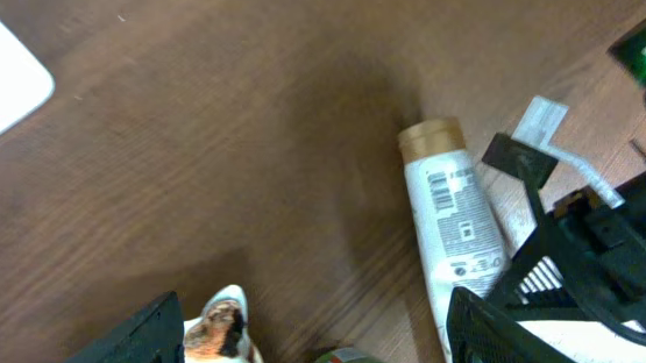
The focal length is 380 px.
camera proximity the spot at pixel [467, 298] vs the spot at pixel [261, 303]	the spot at pixel [467, 298]
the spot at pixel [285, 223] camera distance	28 cm
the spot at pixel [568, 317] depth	24 cm
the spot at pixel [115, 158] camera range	27 cm
